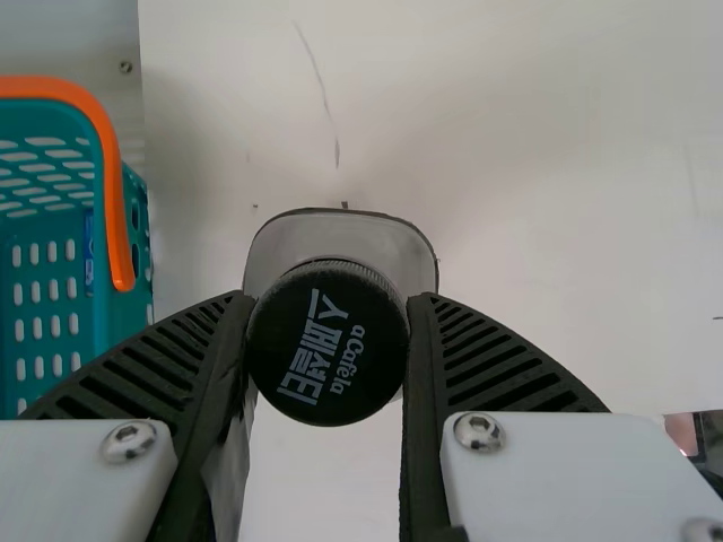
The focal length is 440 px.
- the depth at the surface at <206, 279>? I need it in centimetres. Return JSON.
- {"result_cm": 28.2}
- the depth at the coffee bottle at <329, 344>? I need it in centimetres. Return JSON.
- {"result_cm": 10.2}
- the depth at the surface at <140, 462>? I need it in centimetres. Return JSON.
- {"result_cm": 6.2}
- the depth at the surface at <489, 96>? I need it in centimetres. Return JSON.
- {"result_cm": 29.3}
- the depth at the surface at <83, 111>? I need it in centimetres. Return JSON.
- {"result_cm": 23.5}
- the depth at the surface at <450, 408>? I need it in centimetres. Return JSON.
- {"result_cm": 8.0}
